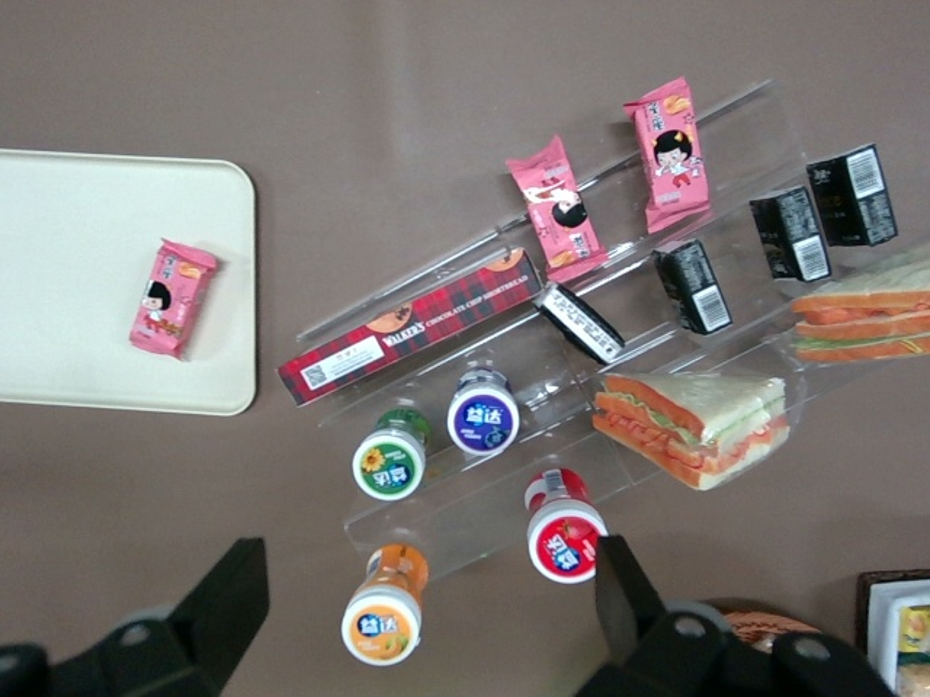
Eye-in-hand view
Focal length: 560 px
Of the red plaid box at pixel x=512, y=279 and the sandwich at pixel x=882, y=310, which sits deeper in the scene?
the red plaid box

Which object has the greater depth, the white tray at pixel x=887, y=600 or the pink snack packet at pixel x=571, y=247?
the white tray

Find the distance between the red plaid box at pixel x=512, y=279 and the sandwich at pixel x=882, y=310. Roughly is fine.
approximately 26 cm

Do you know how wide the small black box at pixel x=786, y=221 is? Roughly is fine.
approximately 4 cm

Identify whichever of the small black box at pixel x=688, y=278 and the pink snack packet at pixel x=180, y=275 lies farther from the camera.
the pink snack packet

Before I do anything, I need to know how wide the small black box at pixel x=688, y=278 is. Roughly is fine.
approximately 4 cm

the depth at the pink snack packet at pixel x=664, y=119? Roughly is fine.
approximately 48 cm

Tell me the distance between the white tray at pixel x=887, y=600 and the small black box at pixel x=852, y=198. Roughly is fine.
approximately 44 cm

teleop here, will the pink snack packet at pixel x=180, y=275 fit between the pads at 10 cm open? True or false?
true

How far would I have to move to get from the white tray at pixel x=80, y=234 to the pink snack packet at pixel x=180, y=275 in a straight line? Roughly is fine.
approximately 13 cm

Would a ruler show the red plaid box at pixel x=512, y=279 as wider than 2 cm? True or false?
true

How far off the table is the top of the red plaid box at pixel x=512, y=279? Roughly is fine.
approximately 11 cm

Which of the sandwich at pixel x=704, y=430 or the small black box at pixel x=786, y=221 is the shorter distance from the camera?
the sandwich

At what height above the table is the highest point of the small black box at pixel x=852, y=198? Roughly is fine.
approximately 14 cm

